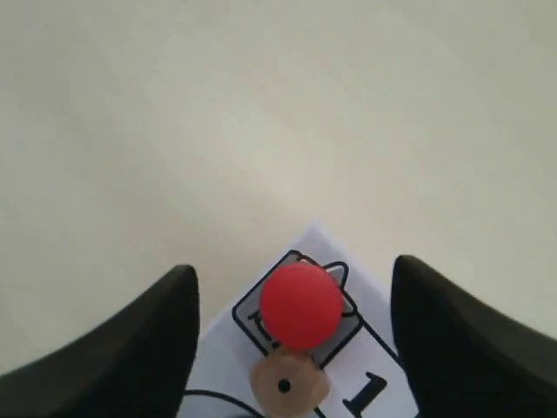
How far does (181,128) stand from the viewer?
0.259 m

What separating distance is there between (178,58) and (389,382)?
220 mm

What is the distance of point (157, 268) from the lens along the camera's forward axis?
24.2cm

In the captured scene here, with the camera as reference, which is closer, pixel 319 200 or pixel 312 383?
pixel 312 383

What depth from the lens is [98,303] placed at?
0.795 ft

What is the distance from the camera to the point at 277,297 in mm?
174

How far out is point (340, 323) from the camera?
22.3 cm

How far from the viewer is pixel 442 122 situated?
0.238 m

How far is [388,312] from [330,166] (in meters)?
0.083

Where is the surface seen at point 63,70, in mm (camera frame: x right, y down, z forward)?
(-138, -78, 279)

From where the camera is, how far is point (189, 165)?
0.831 ft

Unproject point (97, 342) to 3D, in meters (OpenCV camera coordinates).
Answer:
(-0.032, 0.027, 0.078)

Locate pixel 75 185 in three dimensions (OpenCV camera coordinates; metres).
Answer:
(-0.122, -0.004, 0.260)

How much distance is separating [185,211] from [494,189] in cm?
16.9

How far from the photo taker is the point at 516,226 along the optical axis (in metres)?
0.221

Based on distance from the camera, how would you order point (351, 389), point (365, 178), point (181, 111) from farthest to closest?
1. point (181, 111)
2. point (365, 178)
3. point (351, 389)

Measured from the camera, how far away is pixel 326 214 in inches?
9.29

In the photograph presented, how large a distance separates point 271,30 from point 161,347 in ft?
0.719

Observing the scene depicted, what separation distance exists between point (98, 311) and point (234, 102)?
0.142m

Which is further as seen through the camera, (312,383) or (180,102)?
(180,102)

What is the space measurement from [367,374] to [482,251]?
8.5 cm

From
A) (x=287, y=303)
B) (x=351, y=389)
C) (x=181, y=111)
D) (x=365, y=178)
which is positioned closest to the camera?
(x=287, y=303)

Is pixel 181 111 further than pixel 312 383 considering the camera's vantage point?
Yes
